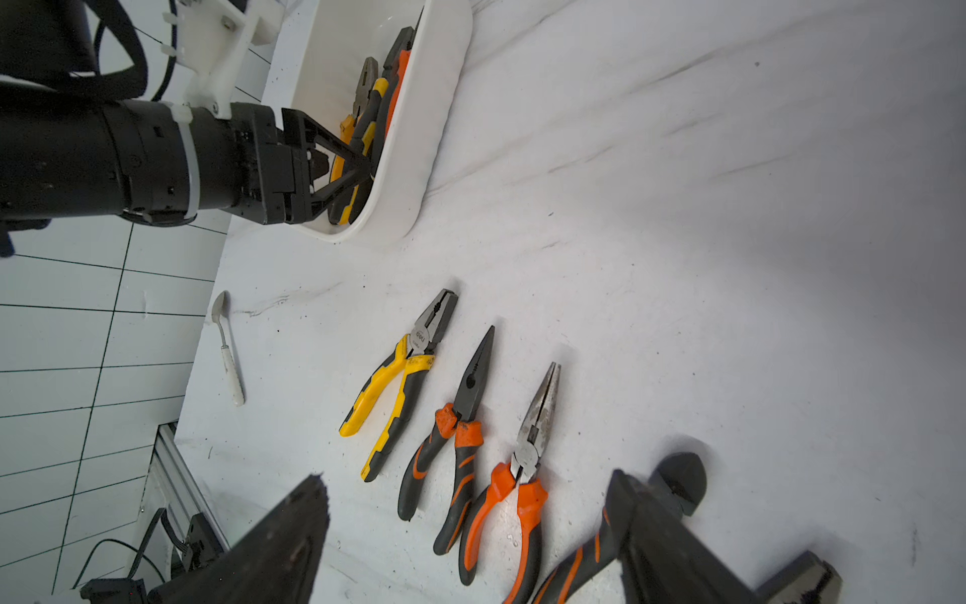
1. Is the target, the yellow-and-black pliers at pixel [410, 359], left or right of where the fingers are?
Left
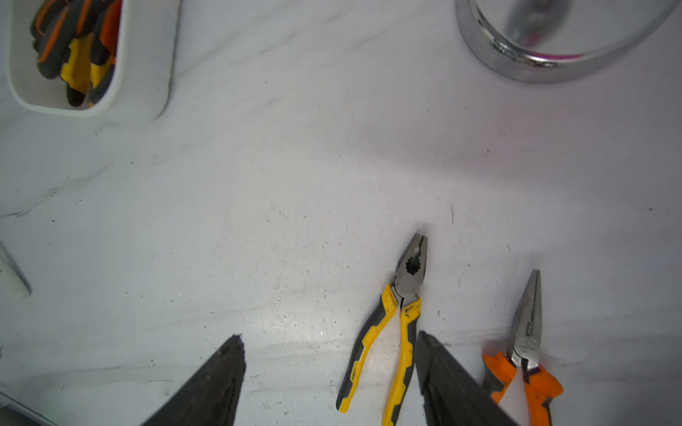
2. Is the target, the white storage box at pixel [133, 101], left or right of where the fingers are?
Left
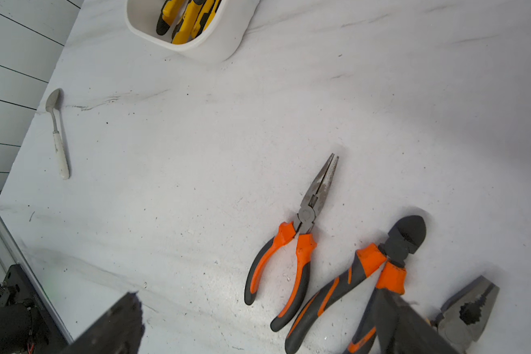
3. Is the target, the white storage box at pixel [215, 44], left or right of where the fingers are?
Left
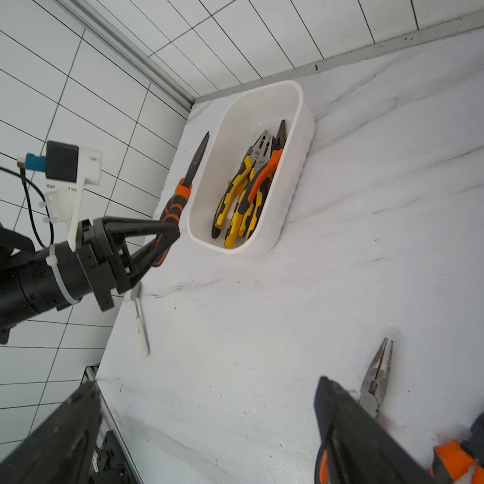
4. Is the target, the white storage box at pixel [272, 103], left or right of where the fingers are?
Right
